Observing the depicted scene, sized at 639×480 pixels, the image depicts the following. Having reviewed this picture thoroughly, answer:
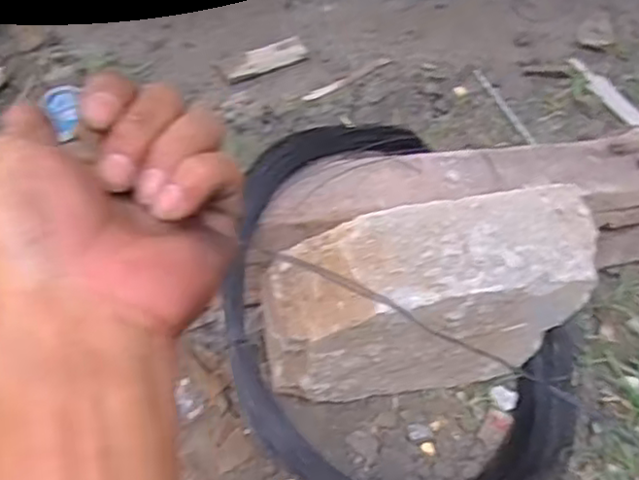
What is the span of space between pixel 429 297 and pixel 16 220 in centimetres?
38.4

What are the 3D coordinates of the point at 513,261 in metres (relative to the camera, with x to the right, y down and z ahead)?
(0.161, 0.018, 0.559)

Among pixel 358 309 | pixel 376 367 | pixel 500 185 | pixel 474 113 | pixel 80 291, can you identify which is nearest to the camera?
pixel 80 291

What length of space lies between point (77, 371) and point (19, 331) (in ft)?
0.070

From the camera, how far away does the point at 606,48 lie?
1.082 metres

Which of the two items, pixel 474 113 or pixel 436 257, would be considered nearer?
pixel 436 257

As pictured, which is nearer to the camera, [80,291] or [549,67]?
[80,291]

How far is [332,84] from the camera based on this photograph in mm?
1011

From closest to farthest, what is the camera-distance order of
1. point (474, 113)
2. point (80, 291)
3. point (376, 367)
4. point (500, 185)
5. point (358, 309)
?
point (80, 291) → point (358, 309) → point (376, 367) → point (500, 185) → point (474, 113)

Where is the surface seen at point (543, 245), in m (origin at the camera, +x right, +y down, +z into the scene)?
(0.191, 0.005, 0.572)

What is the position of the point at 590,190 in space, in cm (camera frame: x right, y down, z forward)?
(27.6, -5.0, 68.4)

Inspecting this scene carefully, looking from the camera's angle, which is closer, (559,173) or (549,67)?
(559,173)

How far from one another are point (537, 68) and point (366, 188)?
1.687ft

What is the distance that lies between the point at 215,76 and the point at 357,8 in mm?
294

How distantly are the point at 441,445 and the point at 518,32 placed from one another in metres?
0.723

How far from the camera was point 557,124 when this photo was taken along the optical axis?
3.216ft

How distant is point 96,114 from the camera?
243 millimetres

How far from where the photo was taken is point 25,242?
20.8 centimetres

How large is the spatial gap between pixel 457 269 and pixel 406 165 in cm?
17.3

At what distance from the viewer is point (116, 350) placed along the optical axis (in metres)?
0.207

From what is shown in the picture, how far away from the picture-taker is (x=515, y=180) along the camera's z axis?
68.7cm

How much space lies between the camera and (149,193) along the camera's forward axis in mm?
246

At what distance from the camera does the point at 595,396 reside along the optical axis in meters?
0.700
